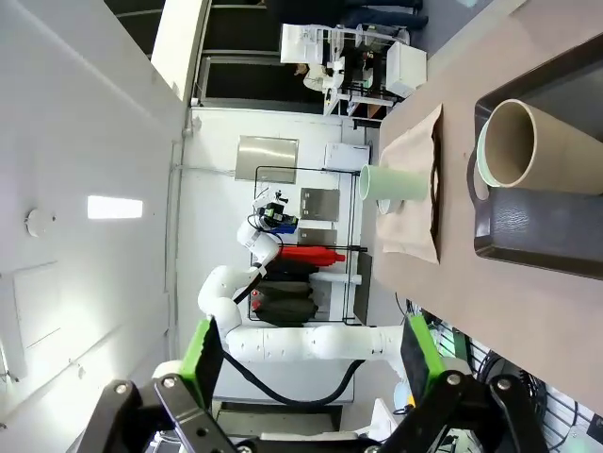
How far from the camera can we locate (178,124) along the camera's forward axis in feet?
12.795

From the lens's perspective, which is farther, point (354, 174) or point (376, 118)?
point (354, 174)

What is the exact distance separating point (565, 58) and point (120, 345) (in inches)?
126.15

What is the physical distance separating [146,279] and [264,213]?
8.414ft

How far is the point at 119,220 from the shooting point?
8.517ft

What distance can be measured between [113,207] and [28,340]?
136.8 centimetres

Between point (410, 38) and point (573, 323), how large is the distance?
337.9cm

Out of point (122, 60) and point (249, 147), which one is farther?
point (249, 147)

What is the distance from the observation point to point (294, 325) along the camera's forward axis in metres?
4.231

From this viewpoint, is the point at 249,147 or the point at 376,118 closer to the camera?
the point at 376,118

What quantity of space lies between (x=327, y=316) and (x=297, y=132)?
8.118ft

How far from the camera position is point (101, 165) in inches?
87.34

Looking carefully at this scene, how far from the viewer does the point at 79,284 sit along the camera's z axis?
197.9 cm

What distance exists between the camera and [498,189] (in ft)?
1.699

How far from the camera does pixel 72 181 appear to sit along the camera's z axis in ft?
6.041

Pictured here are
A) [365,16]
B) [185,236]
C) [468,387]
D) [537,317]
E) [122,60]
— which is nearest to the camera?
[468,387]

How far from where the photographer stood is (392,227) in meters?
1.004

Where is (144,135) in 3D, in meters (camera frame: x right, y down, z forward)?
(-1.558, -0.958, 2.959)

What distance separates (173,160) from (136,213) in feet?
3.758

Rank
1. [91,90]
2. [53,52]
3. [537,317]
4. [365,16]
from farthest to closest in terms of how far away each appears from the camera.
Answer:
1. [365,16]
2. [91,90]
3. [53,52]
4. [537,317]

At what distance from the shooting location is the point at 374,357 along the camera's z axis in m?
1.017

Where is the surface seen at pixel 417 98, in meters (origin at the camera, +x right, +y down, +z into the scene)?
(0.318, -0.386, 0.883)

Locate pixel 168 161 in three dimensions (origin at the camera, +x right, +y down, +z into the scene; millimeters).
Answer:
(-1609, -850, 3716)
